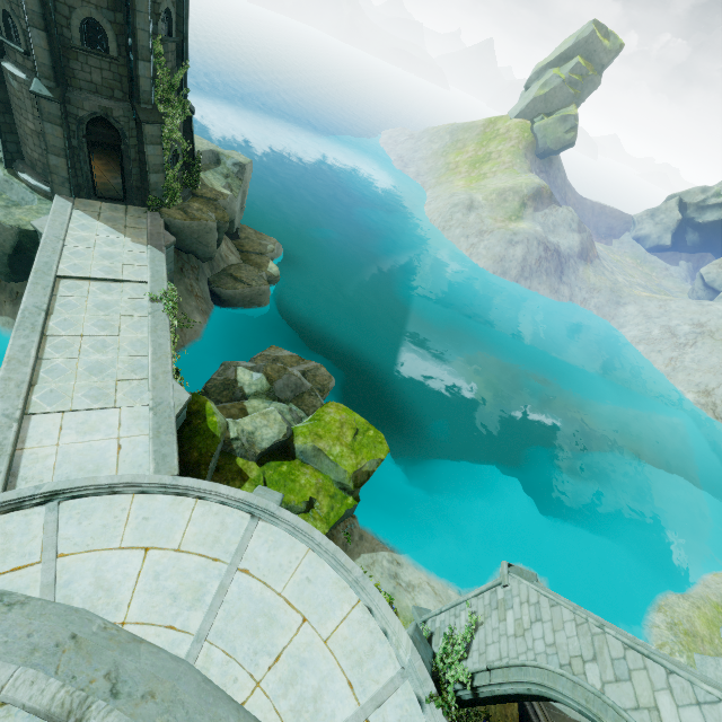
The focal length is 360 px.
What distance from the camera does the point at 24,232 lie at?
14742mm

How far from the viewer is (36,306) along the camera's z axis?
11.7 meters

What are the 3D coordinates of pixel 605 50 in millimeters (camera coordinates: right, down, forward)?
(35900, -45683, 53062)

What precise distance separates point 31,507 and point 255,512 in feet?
16.1

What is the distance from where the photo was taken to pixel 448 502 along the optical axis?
19344 mm

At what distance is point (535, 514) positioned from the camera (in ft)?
64.8

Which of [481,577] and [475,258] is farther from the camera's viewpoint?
[475,258]

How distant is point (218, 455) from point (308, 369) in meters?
8.18

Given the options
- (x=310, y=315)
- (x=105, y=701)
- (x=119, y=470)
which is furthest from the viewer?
(x=310, y=315)

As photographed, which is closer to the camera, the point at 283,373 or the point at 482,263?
the point at 283,373

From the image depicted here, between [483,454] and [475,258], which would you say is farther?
[475,258]

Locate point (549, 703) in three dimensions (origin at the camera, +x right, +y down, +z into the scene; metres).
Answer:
(6.16, 11.16, 11.77)

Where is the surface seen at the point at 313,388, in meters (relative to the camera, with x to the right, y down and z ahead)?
(-2.45, 1.41, 18.45)

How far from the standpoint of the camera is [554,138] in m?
55.3

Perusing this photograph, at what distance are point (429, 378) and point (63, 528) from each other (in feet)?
103

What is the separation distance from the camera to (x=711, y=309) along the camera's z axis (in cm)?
4062

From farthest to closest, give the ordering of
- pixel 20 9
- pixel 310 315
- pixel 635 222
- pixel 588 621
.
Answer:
1. pixel 635 222
2. pixel 310 315
3. pixel 20 9
4. pixel 588 621

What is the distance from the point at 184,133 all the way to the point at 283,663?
22731 mm

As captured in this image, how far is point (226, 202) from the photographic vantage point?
21438mm

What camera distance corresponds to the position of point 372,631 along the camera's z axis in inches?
343

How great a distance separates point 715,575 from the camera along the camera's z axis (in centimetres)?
2038

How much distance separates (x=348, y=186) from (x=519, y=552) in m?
55.4

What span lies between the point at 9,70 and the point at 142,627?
67.2 feet
